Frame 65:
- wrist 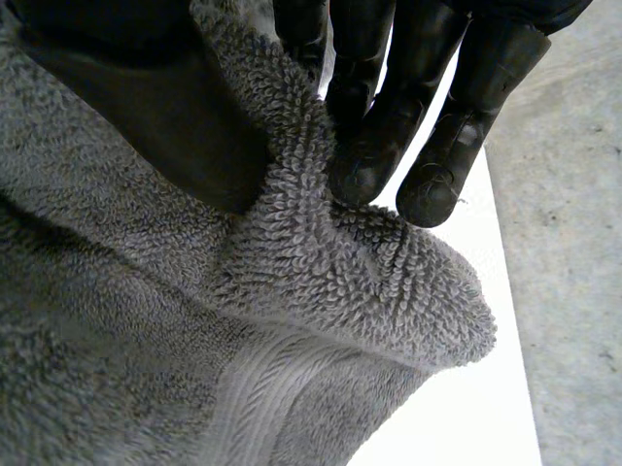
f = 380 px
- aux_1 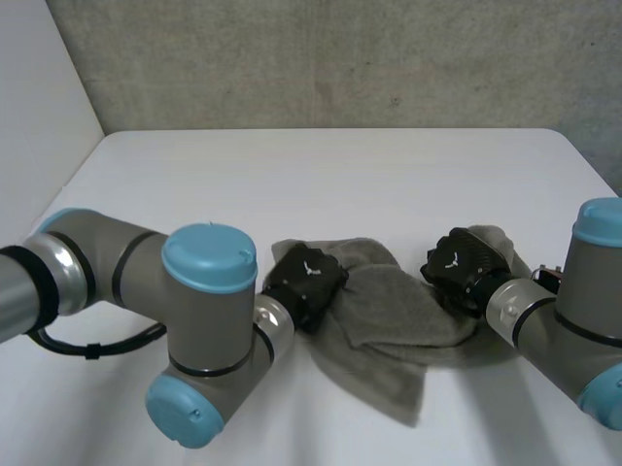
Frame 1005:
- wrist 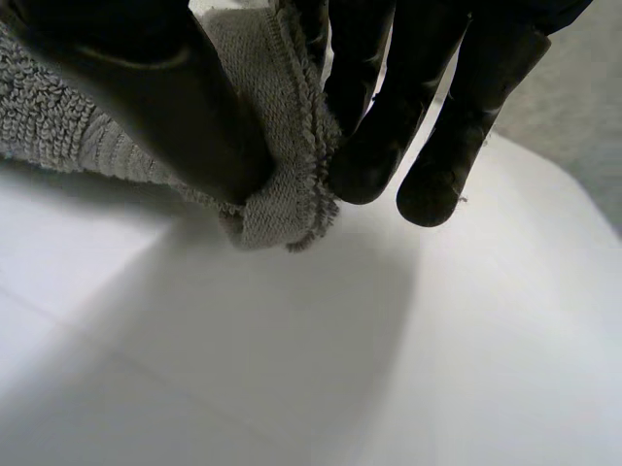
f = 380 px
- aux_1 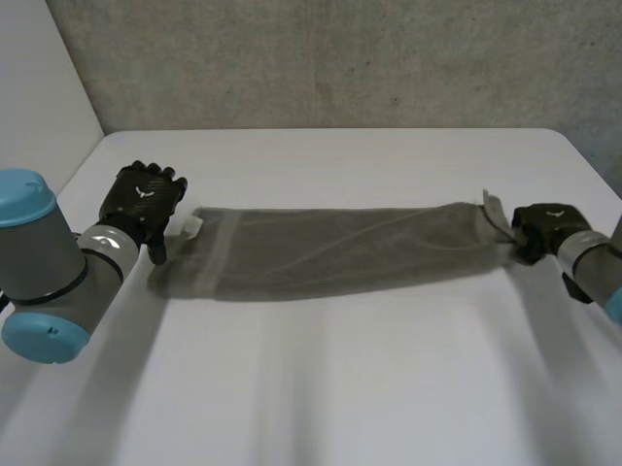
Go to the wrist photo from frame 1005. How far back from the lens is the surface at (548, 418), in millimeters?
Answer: 214
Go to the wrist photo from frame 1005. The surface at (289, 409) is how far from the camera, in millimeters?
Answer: 157
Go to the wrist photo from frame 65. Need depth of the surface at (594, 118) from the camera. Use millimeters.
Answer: 542
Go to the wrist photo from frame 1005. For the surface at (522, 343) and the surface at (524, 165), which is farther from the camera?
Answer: surface at (524, 165)
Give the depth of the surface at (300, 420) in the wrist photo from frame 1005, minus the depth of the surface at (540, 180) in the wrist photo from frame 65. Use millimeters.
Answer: -428
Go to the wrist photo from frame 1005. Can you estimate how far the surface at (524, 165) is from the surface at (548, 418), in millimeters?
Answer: 354
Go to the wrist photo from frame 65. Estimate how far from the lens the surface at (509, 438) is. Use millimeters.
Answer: 488
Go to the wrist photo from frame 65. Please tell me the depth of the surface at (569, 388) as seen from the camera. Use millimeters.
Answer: 550
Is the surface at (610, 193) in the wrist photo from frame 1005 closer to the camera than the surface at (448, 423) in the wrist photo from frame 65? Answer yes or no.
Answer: no
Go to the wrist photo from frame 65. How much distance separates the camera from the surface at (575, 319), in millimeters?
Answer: 548
